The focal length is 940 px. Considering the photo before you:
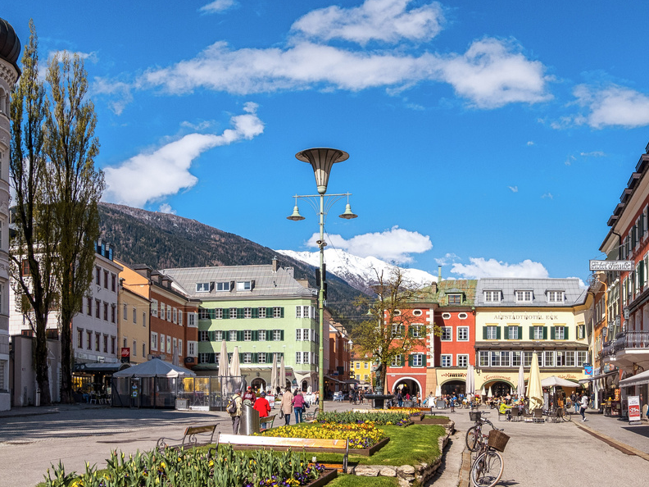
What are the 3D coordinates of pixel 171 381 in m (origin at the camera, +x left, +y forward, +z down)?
(9.02, 54.57, 8.12)

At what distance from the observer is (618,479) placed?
744 inches

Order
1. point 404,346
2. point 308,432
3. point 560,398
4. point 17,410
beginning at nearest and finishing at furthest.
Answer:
point 308,432
point 17,410
point 560,398
point 404,346

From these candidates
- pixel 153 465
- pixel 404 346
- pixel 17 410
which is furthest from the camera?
pixel 404 346

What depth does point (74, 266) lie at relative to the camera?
157 feet

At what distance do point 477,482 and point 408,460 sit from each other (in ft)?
4.05

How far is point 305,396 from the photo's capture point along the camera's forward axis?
46.4 m

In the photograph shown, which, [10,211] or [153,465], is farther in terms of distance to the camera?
[10,211]

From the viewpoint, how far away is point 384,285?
7522 cm

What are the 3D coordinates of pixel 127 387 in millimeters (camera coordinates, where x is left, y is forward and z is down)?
(11192, 52337, 8156)

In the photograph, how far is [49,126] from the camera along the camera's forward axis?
4792 centimetres

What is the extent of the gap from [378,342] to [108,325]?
68.9ft

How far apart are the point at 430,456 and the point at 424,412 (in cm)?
2107

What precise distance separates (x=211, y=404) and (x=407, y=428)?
82.9 ft

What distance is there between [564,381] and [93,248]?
3137 centimetres

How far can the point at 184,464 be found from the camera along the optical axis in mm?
11690

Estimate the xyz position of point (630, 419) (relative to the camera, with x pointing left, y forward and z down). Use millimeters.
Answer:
(-14480, 46971, 8444)

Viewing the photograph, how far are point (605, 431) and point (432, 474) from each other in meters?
23.2

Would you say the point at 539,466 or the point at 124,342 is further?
the point at 124,342

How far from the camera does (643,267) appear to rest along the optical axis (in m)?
52.5

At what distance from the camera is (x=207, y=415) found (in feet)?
148

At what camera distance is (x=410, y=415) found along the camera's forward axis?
36.4m

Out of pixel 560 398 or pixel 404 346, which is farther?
pixel 404 346
